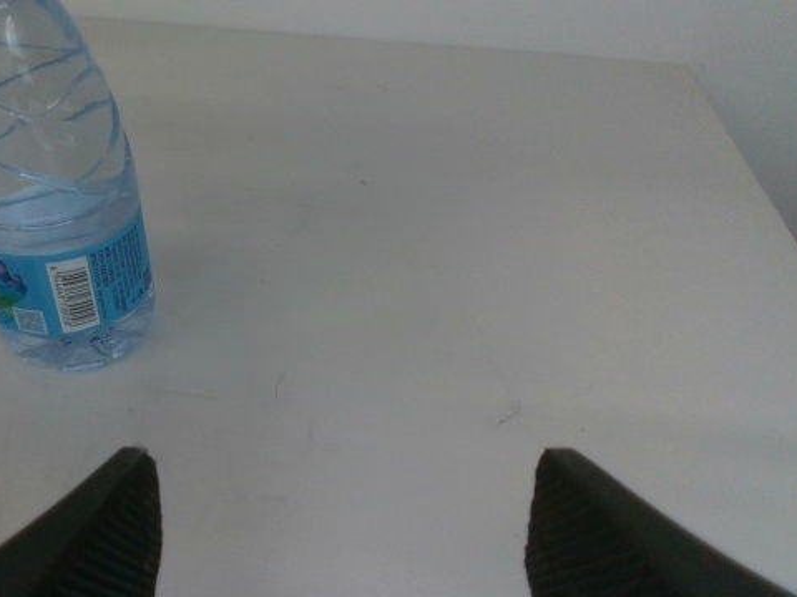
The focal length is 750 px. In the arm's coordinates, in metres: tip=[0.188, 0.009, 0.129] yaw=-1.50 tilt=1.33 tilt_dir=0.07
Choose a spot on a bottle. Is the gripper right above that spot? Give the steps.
Bottle: pixel (35, 146)
Spot straight below the gripper: below the image
Gap right in the image ≈ -0.093 m
Gap up in the image ≈ 0.144 m
Image right, in the arm's axes = (cos(yaw), sin(yaw)) = (cos(-1.50), sin(-1.50)) = (0.071, -0.997)
Image up, in the arm's axes = (-sin(yaw), cos(yaw)) = (0.997, 0.071)
Move = gap right · image right + gap up · image up = -0.093 · (0.071, -0.997) + 0.144 · (0.997, 0.071) = (0.137, 0.103) m
Target = tip + move = (0.188, 0.009) + (0.137, 0.103) = (0.325, 0.112) m
Length of the move = √(0.137² + 0.103²) = 0.171 m
Lined up (within 0.02 m)? 0.171 ≥ 0.02, so no
